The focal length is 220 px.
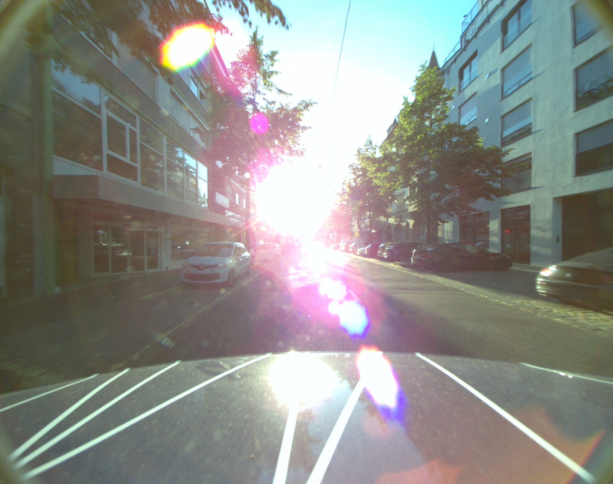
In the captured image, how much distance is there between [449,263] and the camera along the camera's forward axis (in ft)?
33.3

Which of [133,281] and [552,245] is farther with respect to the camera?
[552,245]

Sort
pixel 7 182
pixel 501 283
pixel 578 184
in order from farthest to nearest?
pixel 578 184 > pixel 501 283 > pixel 7 182

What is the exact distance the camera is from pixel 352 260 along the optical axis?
1835 cm

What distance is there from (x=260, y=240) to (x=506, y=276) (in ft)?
88.3

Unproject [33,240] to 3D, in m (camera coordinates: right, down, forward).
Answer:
(-6.84, -0.11, 5.37)

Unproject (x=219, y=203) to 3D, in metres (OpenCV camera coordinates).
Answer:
(-6.66, -3.08, 16.32)

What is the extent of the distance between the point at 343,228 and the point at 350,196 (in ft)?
69.7

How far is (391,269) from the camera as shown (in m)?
12.5

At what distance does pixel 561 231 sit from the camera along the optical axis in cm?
1079

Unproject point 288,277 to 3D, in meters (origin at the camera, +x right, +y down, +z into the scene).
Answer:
(-0.88, 1.54, 9.97)

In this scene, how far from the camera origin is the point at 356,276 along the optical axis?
10080 mm

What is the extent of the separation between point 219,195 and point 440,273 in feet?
49.6

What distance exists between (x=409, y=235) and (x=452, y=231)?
827 centimetres

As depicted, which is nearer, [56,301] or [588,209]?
[56,301]

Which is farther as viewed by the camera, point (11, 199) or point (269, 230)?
point (269, 230)

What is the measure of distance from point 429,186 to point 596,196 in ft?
22.0

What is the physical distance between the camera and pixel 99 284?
7.77 m

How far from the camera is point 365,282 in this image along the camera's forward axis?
8.68 metres

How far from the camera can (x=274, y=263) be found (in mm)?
16814

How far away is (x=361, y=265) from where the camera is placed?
1489 cm

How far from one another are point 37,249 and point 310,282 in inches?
305

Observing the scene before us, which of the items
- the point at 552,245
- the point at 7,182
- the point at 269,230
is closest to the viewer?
the point at 7,182
